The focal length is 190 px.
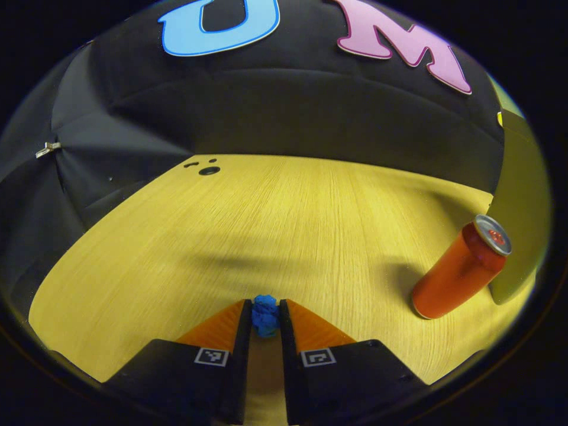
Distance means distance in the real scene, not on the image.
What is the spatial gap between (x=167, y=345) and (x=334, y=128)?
483 mm

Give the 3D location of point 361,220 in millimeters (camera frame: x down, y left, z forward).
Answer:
(12, -118, 271)

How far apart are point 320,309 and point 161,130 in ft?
2.110

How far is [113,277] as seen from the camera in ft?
0.498

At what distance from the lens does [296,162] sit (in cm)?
47.1

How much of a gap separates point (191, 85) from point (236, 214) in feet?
1.335

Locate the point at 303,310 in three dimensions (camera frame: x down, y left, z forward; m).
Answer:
(0.081, -0.016, 0.122)

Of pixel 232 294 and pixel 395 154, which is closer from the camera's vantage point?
pixel 232 294

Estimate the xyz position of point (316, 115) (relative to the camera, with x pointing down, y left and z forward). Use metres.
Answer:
(-0.251, -0.080, 0.378)

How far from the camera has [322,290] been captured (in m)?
0.172

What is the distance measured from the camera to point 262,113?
1.301ft

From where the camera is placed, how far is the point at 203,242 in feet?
0.732

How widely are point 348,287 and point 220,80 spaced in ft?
1.679

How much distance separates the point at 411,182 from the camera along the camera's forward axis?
40.3 cm

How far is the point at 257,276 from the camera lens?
184mm

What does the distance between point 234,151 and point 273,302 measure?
1.591 ft

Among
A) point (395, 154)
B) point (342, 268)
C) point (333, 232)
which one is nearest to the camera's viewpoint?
point (342, 268)

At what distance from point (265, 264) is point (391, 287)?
5.75 inches

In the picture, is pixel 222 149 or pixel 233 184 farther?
pixel 222 149

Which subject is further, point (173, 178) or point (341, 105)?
point (173, 178)

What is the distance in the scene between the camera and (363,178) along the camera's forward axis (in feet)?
1.310

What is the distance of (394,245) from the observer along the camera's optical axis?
0.224 meters

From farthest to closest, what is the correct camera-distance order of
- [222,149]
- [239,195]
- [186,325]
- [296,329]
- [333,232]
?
[222,149], [239,195], [333,232], [186,325], [296,329]
